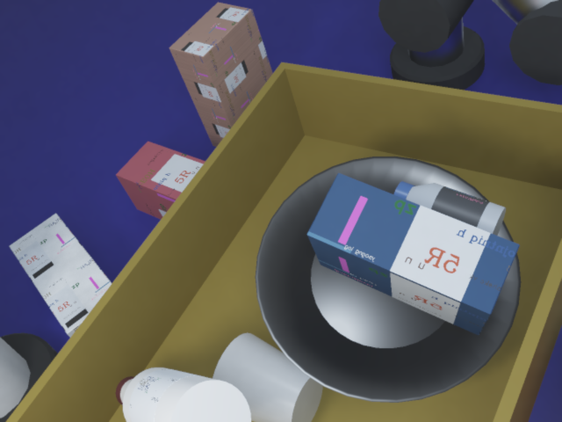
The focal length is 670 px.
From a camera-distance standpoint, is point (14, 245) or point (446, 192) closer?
point (446, 192)

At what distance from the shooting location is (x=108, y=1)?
4.388 ft

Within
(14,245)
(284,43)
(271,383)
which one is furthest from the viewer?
(284,43)

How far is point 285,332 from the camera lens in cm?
65.1

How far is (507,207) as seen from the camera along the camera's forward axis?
77.2 cm

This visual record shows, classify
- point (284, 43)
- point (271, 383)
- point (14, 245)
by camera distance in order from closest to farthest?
point (271, 383) < point (14, 245) < point (284, 43)

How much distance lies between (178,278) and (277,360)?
183mm

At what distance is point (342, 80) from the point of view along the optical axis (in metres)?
0.81

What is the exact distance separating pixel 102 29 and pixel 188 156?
539 millimetres

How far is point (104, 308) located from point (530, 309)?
0.43m

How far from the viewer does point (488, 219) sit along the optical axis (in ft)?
2.05

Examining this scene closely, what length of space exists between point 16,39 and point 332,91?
79.0cm

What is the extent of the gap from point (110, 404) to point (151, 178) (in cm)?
28.4

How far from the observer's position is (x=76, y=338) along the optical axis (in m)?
0.65

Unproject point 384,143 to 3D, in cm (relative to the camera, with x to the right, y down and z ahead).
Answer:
(13.3, -8.6, 86.5)

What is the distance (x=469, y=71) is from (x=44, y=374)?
0.64 meters

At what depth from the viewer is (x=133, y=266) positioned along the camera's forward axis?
69.7 cm

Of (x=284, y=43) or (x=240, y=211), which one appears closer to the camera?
(x=240, y=211)

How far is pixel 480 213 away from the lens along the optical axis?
0.63 m

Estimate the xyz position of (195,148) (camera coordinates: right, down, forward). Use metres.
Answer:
(-0.125, -0.092, 0.982)

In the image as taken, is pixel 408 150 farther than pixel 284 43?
No

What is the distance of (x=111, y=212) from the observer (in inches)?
36.91

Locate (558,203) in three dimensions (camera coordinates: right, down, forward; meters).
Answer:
(0.314, -0.008, 0.759)
